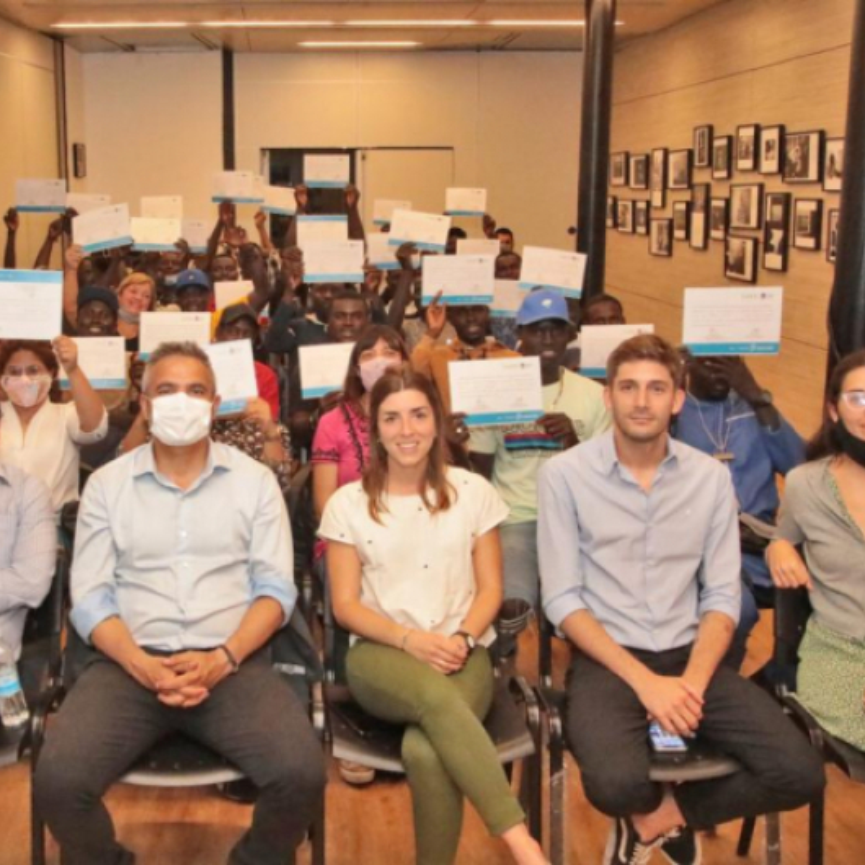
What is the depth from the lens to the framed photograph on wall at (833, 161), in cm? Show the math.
Edges: (835, 136), (832, 192)
Real size across the view ~ 40.9 cm
Apparent size = sqrt((835 - 832)**2 + (192 - 136)**2) = 56 px
Focal length ~ 1140 px
Depth = focal length * real size / apparent size = 1140 * 40.9 / 56 = 832.6 cm
